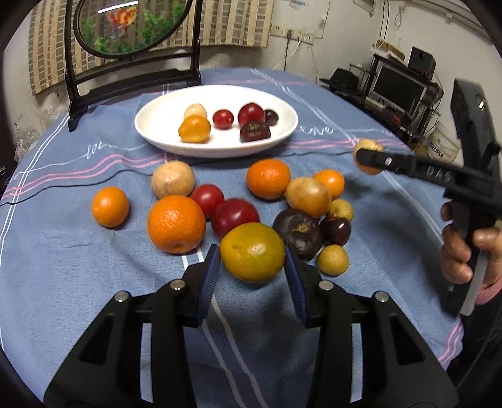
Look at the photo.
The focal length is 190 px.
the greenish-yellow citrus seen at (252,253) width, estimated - 39 mm
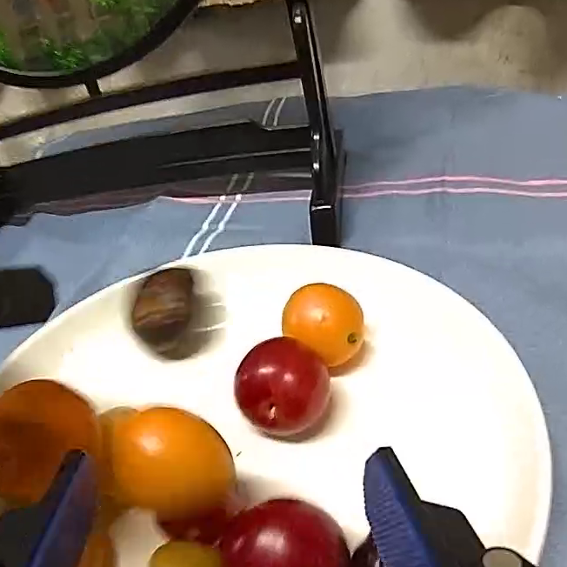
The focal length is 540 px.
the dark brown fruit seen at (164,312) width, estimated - 34 mm
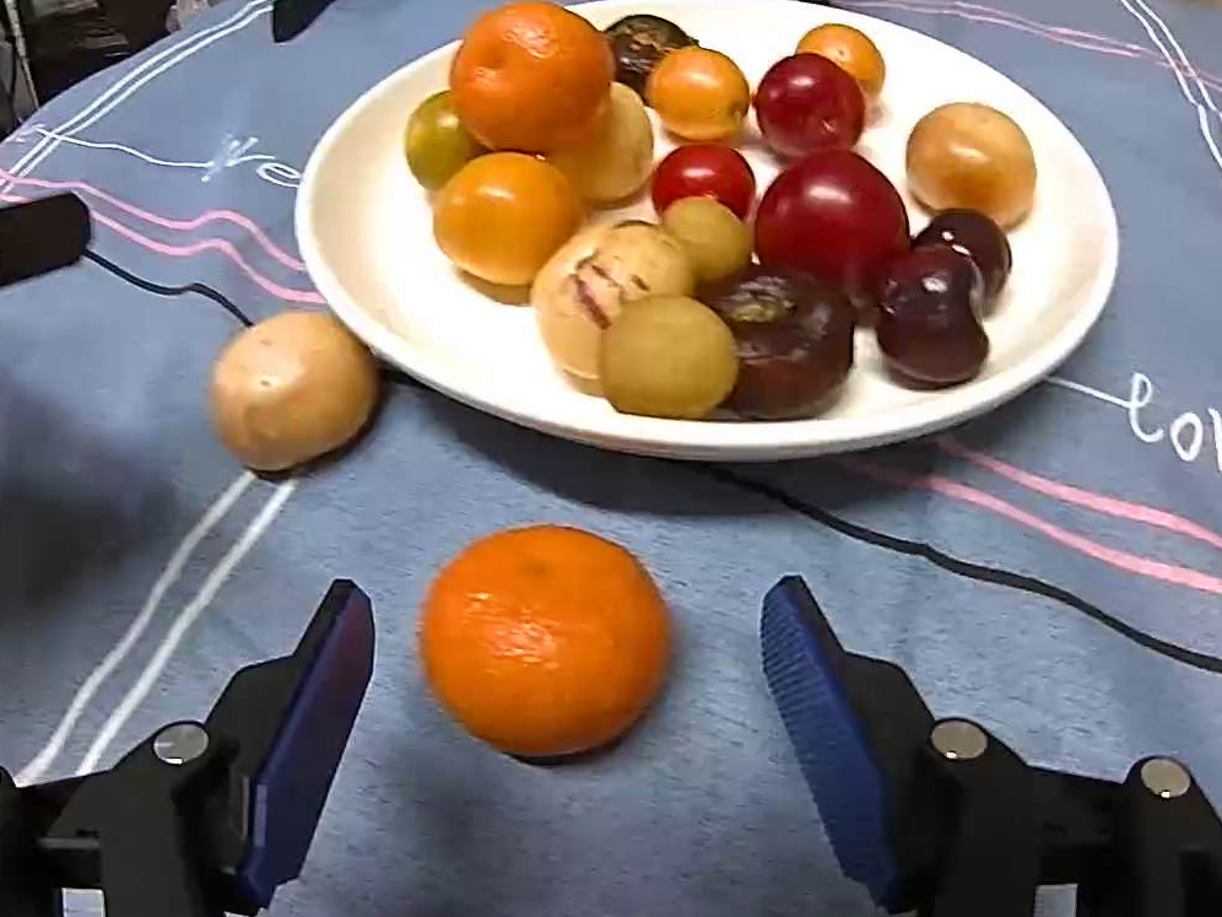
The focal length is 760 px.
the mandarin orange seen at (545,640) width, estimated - 44 mm
